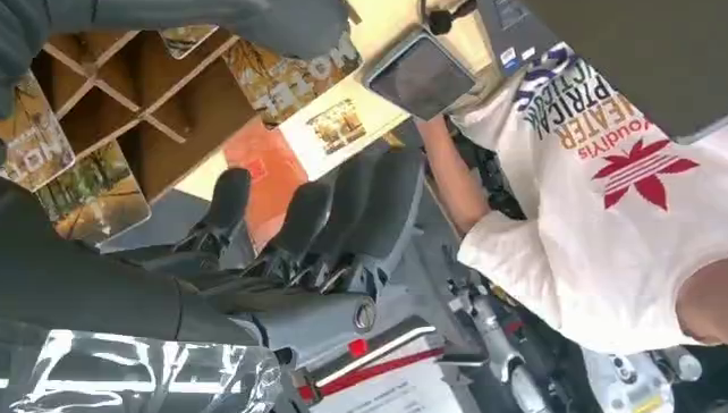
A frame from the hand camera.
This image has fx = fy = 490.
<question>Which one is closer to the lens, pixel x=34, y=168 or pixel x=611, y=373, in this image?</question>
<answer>pixel x=34, y=168</answer>
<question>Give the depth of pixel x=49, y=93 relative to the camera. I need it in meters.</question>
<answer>approximately 0.212 m</answer>
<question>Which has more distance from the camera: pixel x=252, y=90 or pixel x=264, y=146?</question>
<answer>pixel x=264, y=146</answer>
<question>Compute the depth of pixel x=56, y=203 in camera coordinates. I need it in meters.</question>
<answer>approximately 0.248 m</answer>
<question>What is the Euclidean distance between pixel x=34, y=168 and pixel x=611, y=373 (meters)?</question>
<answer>approximately 1.865 m</answer>
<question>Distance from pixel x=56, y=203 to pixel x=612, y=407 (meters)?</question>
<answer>approximately 1.822 m</answer>
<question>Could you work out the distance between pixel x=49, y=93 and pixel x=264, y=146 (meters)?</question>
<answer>approximately 0.231 m</answer>
